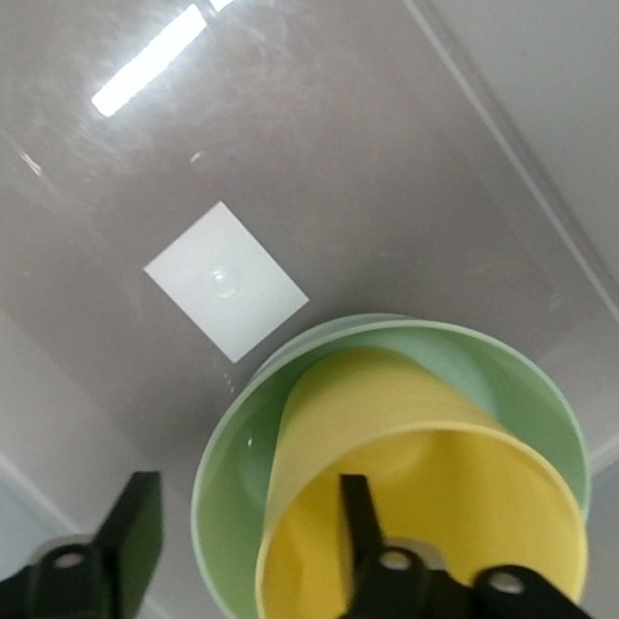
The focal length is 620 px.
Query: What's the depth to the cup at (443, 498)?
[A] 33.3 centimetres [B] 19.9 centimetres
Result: [B] 19.9 centimetres
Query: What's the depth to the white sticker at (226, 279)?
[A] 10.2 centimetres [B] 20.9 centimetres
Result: [B] 20.9 centimetres
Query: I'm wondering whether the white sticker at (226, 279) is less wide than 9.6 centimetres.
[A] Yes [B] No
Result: [A] Yes
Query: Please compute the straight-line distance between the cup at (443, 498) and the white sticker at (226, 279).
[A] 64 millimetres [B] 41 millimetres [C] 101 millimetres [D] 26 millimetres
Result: [C] 101 millimetres
